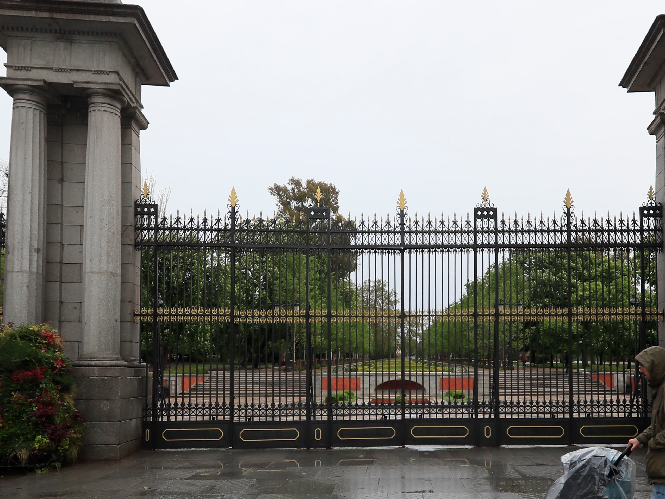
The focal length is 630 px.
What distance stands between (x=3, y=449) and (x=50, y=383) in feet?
3.68

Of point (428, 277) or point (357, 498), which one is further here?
point (428, 277)

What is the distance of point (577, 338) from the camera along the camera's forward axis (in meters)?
15.8

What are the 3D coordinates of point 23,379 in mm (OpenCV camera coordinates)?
(-4647, 1961, 9589)

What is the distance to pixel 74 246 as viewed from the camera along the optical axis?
11.5 meters

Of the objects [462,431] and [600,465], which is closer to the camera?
[600,465]

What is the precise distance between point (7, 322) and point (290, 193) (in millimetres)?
39575

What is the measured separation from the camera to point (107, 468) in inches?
386

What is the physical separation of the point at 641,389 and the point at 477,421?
320 cm

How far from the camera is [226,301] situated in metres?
12.4

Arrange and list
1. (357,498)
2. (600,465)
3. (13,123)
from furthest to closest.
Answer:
(13,123), (357,498), (600,465)

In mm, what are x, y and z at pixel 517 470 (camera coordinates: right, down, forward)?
(2803, 3342, 9336)

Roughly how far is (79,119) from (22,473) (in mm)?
6192

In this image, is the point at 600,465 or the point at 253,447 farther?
the point at 253,447

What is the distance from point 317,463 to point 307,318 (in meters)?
2.74

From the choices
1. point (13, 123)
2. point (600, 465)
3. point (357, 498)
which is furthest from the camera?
point (13, 123)

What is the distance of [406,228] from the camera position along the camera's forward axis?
476 inches

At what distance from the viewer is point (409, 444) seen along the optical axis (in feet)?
38.2

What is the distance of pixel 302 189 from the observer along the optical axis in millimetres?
49327

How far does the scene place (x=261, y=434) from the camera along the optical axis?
38.1ft

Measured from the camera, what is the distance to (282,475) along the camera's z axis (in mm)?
9144

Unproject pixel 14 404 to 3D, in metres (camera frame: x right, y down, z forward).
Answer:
(-4.78, 2.34, 9.59)

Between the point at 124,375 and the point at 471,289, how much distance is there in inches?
264
